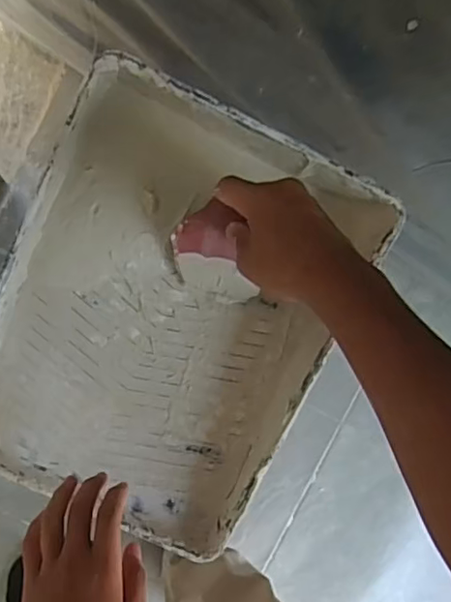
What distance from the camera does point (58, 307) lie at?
50.3 cm

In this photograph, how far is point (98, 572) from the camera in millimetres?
380

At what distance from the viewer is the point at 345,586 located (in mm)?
1047

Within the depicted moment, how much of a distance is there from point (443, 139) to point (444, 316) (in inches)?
24.35

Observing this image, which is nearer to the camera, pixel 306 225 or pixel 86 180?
pixel 306 225

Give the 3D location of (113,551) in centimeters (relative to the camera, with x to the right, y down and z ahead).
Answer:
(-8.0, 18.0, 39.3)

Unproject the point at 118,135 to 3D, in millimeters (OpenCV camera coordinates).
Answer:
(-89, -134, 487)

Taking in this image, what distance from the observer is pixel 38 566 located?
393 mm

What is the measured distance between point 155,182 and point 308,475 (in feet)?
2.332

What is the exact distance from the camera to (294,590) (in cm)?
102.4

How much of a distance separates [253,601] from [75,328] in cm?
49.1

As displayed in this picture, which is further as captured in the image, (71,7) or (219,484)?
(71,7)

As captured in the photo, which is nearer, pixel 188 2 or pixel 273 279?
pixel 273 279

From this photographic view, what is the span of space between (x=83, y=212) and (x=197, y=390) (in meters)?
0.187

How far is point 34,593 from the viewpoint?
38.2 centimetres

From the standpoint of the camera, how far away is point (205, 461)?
0.522m

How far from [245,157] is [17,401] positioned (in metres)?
0.290

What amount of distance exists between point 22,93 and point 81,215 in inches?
22.00

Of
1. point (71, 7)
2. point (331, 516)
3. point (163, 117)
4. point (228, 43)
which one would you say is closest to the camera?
point (163, 117)

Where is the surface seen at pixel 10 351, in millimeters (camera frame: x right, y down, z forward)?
(-192, 45, 497)

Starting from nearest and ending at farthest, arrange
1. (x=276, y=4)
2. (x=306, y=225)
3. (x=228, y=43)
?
1. (x=306, y=225)
2. (x=276, y=4)
3. (x=228, y=43)

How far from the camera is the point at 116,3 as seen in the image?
1.903 feet

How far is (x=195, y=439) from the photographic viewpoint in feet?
1.716
